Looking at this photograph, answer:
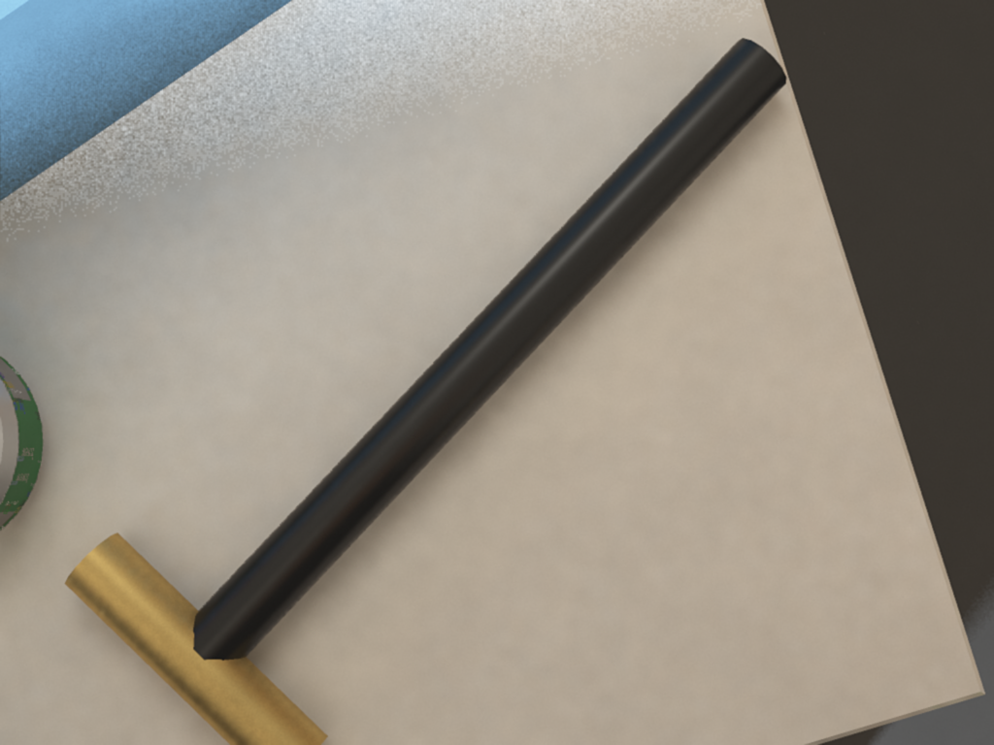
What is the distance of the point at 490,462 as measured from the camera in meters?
0.518

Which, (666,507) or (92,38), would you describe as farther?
(666,507)

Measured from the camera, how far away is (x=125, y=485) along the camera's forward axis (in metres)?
0.519

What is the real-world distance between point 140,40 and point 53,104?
3.9 cm

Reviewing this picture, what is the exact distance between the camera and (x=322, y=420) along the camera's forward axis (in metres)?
0.520

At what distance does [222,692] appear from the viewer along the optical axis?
0.486 m

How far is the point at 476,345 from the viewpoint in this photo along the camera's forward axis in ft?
1.629

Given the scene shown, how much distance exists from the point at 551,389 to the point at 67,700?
0.221 m

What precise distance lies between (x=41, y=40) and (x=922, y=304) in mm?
878

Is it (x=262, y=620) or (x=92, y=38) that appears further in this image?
(x=262, y=620)

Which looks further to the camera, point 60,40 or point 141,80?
point 141,80

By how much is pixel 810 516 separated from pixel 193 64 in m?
0.299

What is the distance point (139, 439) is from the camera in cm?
52.0

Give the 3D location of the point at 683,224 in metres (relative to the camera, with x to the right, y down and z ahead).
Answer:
(0.073, -0.058, 0.525)

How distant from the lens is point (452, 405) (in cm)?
49.6

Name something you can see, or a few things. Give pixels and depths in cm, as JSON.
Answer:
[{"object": "hammer", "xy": [409, 430], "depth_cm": 49.4}]

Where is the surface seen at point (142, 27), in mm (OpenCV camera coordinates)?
(-125, -122, 473)

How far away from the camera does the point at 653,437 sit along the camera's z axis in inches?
20.41
